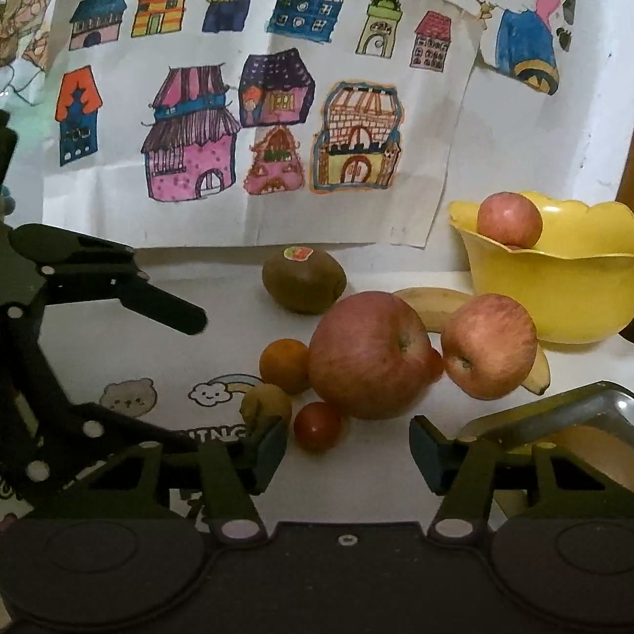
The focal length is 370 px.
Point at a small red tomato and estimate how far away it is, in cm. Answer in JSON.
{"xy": [318, 425], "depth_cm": 17.8}
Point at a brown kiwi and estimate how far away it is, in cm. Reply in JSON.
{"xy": [304, 280], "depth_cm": 26.0}
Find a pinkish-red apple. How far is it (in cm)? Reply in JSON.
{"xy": [372, 355], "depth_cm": 17.5}
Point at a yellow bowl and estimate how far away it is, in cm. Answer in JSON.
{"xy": [581, 285], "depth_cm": 21.4}
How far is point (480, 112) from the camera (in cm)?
29.5
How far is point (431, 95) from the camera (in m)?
0.272
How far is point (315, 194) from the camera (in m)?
0.292
